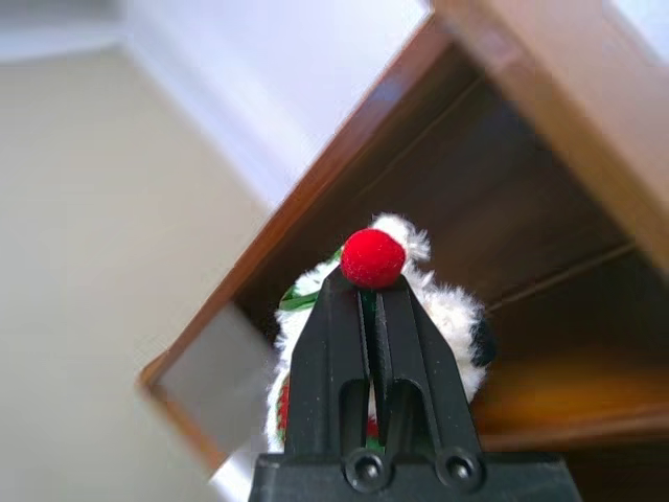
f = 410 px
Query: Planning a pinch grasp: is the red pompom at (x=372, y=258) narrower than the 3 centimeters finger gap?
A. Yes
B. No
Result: A
